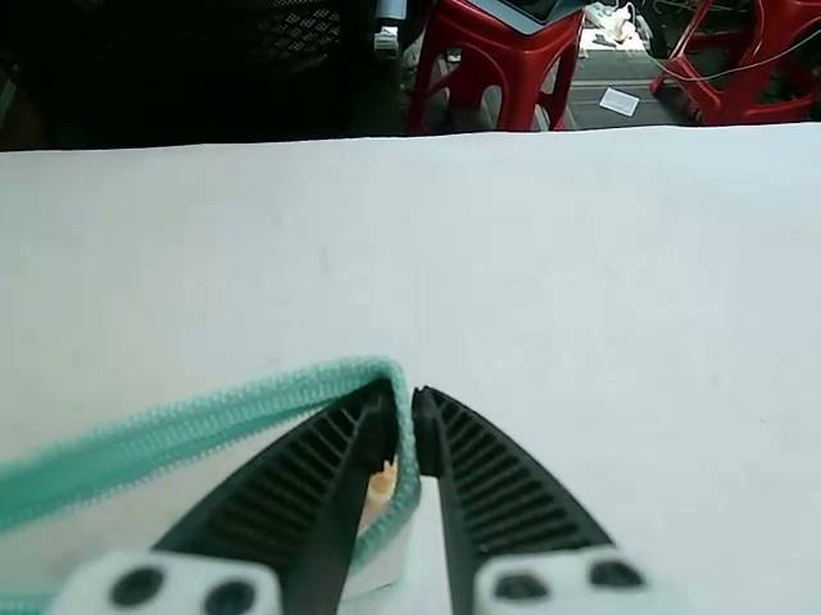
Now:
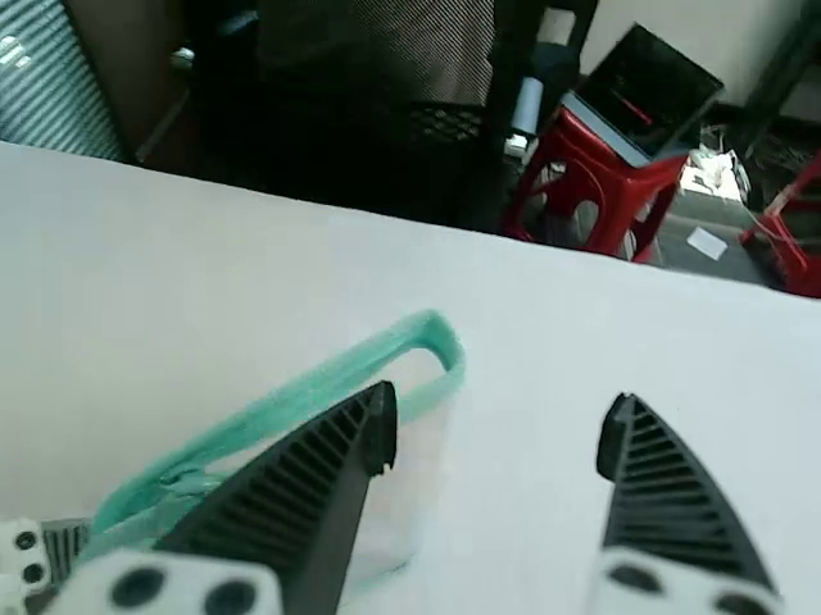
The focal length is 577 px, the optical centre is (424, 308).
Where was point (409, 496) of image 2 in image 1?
hidden
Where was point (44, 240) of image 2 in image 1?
out of view
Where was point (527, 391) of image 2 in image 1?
[470, 230]
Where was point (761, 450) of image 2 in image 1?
[769, 236]
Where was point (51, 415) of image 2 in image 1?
out of view
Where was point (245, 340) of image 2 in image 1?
[82, 248]
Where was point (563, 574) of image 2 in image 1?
[547, 444]
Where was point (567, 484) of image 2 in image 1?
[536, 336]
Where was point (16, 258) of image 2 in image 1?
out of view
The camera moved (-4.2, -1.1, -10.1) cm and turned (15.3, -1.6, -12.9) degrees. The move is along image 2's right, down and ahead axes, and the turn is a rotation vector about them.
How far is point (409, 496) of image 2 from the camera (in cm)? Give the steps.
In image 1: hidden, so can't triangulate
Depth ≈ 37.3 cm
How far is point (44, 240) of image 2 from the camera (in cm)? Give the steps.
In image 1: out of view, so can't triangulate
Depth ≈ 44.1 cm
